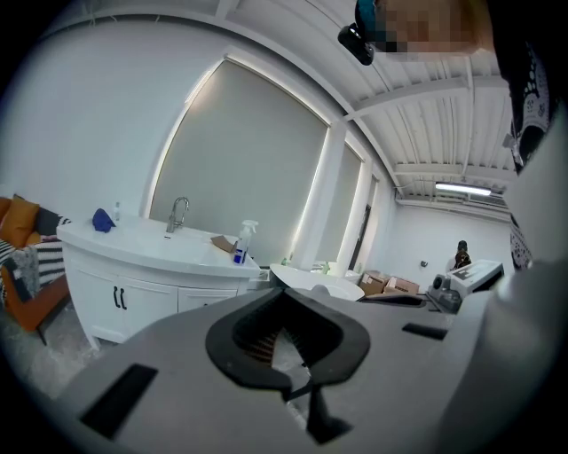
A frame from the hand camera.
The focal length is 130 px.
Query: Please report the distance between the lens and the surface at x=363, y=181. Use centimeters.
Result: Approx. 225.1 cm
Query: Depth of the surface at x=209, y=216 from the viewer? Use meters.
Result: Approx. 1.111 m
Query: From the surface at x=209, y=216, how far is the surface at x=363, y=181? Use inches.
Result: Approx. 101.6 in
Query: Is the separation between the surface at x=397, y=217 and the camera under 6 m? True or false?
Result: True
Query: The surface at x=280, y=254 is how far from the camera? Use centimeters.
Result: Approx. 162.3 cm
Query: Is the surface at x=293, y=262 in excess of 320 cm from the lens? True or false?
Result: False
